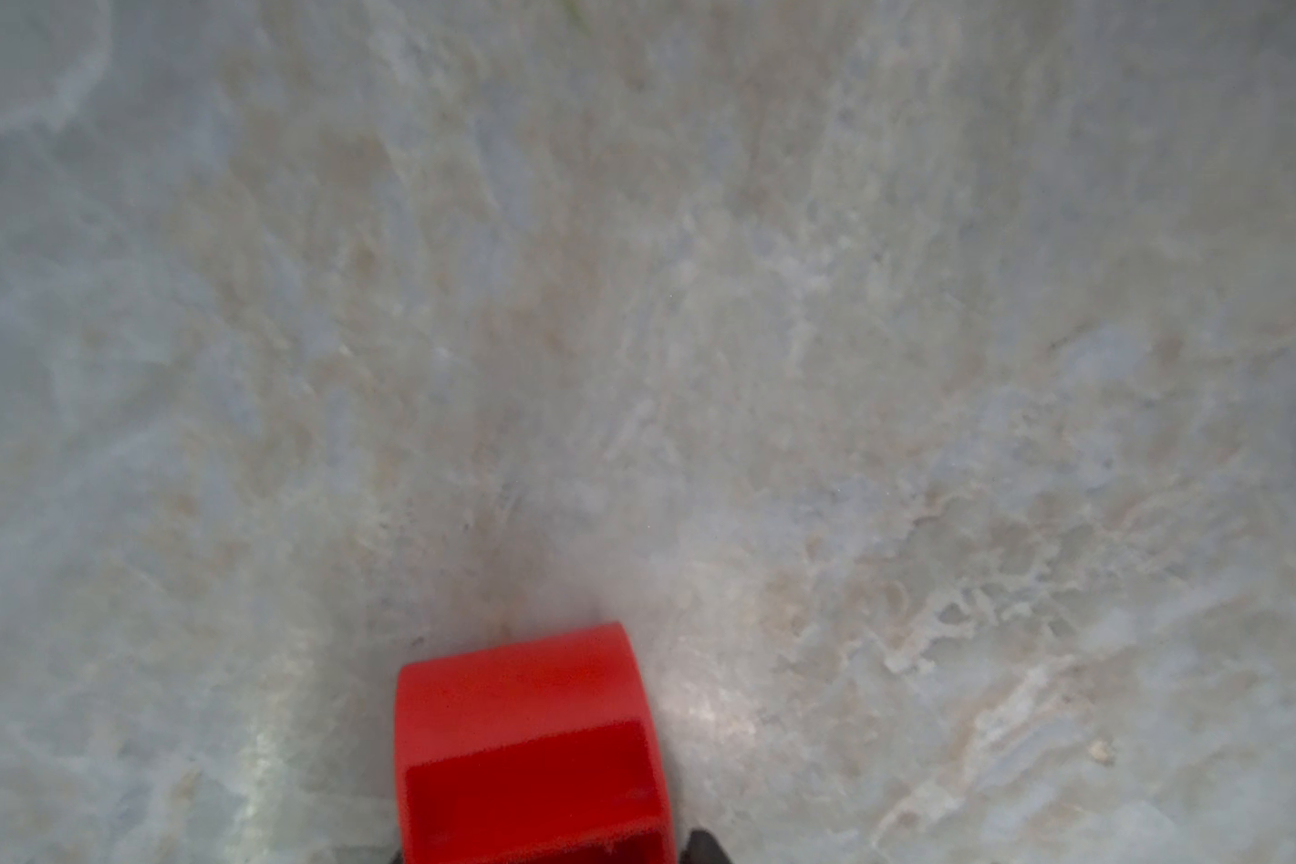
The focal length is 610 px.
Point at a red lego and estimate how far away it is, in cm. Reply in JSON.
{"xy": [534, 808], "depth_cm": 7.4}
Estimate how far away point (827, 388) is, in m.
0.089
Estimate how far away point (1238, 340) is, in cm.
9.6
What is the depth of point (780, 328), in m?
0.087
